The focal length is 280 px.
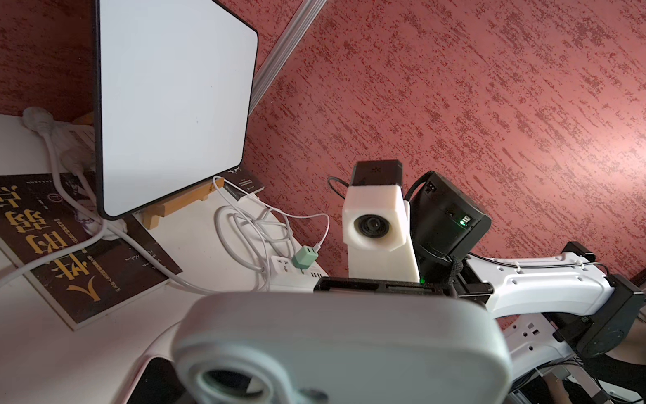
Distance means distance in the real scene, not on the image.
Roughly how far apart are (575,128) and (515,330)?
0.48 metres

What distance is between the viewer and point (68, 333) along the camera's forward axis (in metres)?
0.31

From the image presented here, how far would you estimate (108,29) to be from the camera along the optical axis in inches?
12.23

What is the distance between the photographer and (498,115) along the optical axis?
0.64 meters

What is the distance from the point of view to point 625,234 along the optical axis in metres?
0.58

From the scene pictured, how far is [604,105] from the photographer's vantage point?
1.878ft

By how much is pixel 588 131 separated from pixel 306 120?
679 mm

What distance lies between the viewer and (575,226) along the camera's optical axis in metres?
0.61

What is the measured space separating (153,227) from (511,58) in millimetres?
807

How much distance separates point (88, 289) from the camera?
339 millimetres

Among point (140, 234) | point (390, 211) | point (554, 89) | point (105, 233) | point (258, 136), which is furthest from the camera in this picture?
point (258, 136)

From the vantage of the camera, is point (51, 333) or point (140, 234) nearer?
point (51, 333)

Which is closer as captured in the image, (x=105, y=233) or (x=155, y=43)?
(x=155, y=43)

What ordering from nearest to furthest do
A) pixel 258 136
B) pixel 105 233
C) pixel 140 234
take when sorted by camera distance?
pixel 105 233 → pixel 140 234 → pixel 258 136

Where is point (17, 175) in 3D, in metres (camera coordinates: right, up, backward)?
(-0.387, 0.031, -0.385)

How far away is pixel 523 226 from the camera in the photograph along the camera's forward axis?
651mm

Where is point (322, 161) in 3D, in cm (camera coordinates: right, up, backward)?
(0.3, 10.7, -80.0)

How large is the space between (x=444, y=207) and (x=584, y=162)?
621 millimetres

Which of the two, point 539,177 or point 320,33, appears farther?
point 320,33

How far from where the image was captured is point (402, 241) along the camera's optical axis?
159 millimetres

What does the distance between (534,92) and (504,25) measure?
159 mm

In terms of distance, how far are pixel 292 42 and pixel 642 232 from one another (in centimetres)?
94.6

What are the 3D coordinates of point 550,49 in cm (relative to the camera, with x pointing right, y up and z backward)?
(51.0, 31.8, -59.5)
